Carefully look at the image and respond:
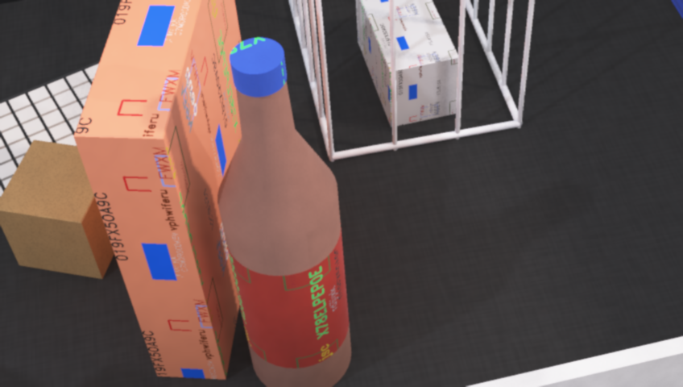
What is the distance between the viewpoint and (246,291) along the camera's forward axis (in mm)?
701

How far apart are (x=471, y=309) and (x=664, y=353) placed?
7.84 inches

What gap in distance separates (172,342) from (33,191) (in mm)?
177

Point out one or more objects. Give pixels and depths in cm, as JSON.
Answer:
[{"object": "box", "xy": [415, 58], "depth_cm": 91.7}]

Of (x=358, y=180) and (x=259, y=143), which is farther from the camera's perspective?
(x=358, y=180)

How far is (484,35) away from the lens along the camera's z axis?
102.7cm

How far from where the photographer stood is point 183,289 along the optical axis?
0.712 metres

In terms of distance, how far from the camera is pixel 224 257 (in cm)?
77.6

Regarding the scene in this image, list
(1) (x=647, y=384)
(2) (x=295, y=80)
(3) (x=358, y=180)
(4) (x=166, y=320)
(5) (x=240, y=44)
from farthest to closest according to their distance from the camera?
(2) (x=295, y=80) → (3) (x=358, y=180) → (4) (x=166, y=320) → (1) (x=647, y=384) → (5) (x=240, y=44)

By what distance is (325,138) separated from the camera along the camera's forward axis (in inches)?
37.28

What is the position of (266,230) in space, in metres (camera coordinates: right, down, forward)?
(-0.045, 0.022, 0.641)

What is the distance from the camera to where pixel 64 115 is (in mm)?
973

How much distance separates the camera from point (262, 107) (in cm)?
59.2

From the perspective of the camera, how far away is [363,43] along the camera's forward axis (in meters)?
1.008

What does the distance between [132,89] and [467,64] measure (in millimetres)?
458

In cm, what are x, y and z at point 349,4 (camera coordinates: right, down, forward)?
(0.9, -19.2, 107.8)

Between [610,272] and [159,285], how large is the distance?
360 mm

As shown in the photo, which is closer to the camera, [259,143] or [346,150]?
[259,143]
